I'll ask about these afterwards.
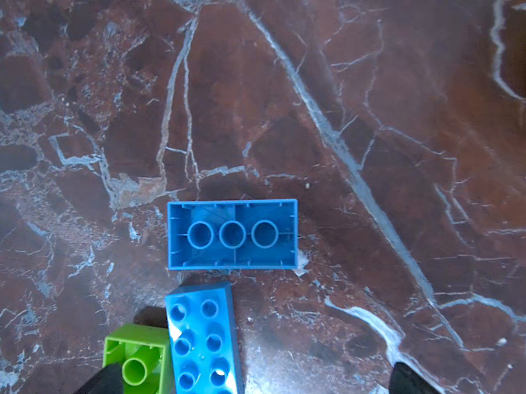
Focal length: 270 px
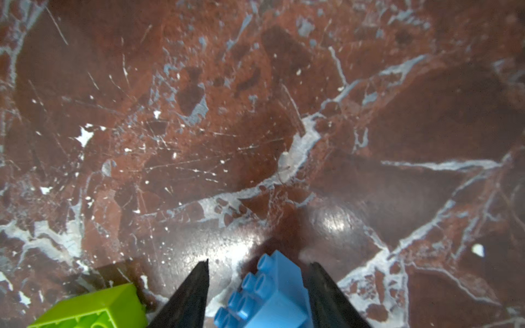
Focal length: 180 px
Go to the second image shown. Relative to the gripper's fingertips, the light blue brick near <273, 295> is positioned 1 cm right, 1 cm down and 1 cm back.
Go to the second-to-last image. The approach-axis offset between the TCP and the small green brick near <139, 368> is 4 cm.
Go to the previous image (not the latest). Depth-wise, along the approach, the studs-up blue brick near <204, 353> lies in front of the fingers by 4 cm.
